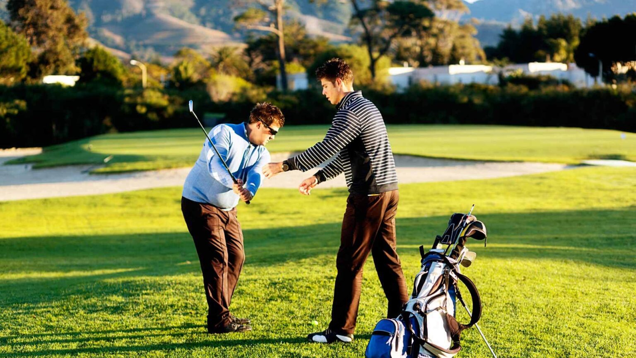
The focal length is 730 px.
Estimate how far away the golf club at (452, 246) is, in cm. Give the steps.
Edges: (474, 204), (446, 255)
True size ≈ 37.3 cm
Apparent size = √((474 - 446)² + (255 - 204)²) = 58 px
Depth = focal length · true size / apparent size = 730 · 37.3 / 58 = 469.5 cm
